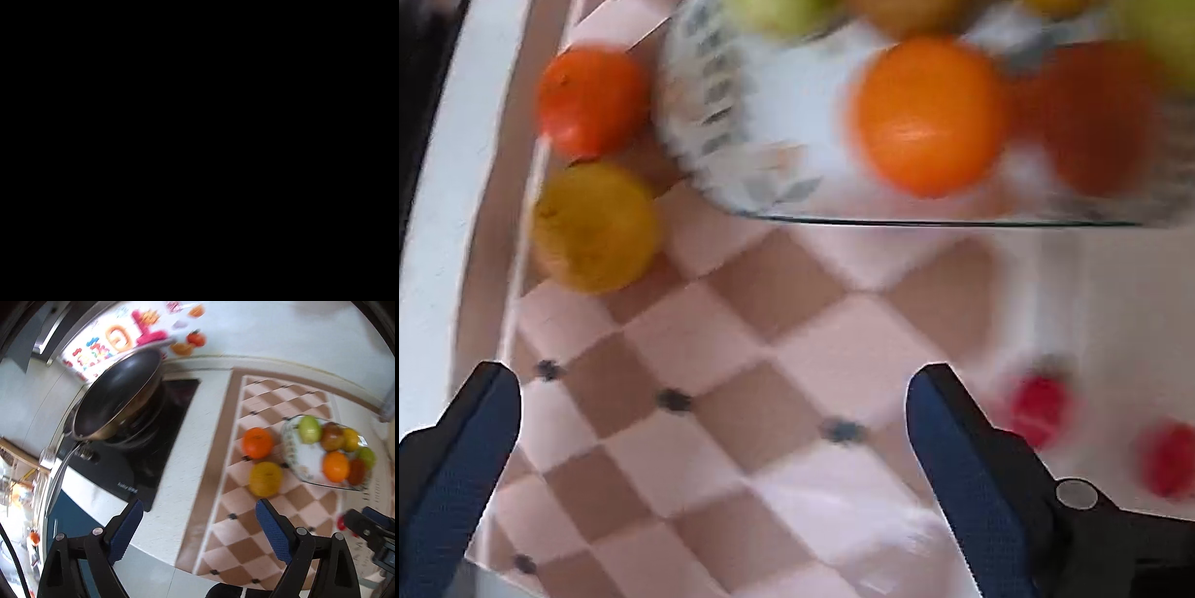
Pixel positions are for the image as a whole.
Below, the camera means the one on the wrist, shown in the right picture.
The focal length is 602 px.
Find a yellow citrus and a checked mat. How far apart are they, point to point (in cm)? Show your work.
Yellow citrus: at (597, 224), depth ≈ 25.7 cm
Checked mat: at (774, 358), depth ≈ 25.8 cm
Difference in the image plane ≈ 9.7 cm
Depth difference = 25.8 - 25.7 = 0.1 cm
Total distance = sqrt(difference in the image plane^2 + depth difference^2) = sqrt(9.7^2 + 0.1^2) = 9.7 cm
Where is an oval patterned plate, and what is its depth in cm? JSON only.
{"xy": [745, 126], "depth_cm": 28.3}
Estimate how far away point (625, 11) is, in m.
0.356
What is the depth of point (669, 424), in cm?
27.3
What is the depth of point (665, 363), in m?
0.282
